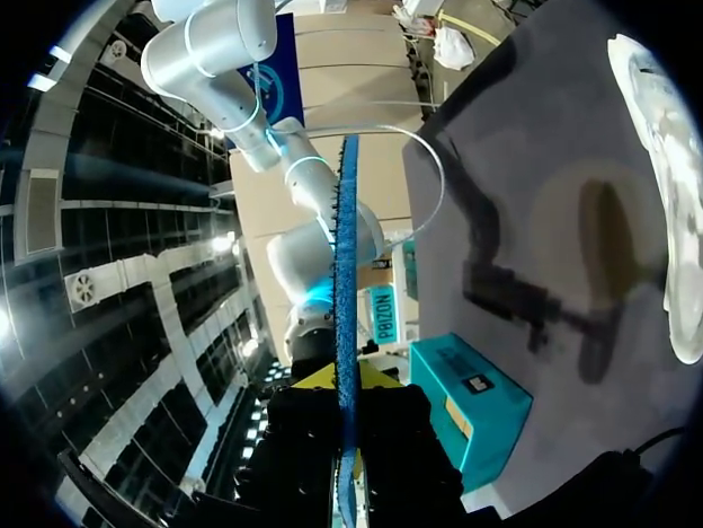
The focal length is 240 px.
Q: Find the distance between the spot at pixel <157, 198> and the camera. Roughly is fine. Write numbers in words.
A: thirteen feet
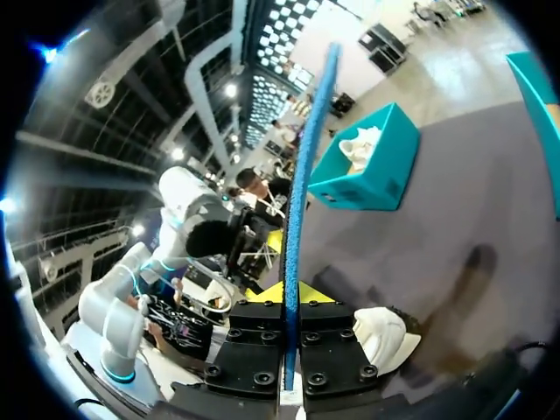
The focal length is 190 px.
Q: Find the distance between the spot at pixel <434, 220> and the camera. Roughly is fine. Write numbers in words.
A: one foot
